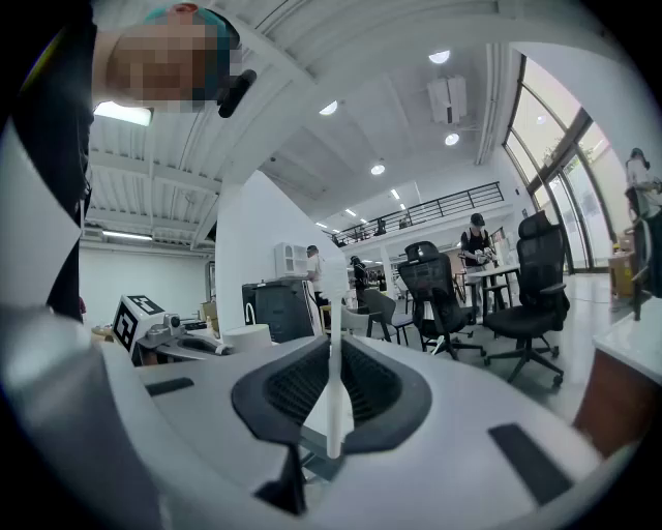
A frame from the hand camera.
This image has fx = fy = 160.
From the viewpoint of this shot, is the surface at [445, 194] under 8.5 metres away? yes
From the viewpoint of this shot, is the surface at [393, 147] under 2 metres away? no
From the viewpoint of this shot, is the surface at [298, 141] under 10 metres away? yes
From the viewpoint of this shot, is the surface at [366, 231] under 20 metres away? yes
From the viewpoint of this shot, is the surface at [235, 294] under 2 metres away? yes
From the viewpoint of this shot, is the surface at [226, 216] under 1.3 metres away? no
